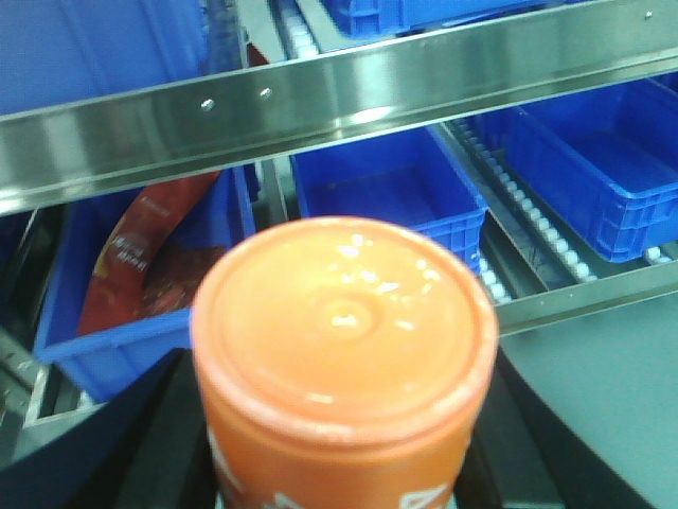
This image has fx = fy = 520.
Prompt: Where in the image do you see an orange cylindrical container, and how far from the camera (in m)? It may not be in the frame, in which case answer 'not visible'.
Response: x=344, y=319, 0.087 metres

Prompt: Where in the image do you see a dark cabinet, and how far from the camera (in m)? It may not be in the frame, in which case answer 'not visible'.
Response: not visible

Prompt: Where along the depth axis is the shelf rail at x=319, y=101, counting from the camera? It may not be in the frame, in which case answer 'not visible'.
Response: Around 0.533 metres

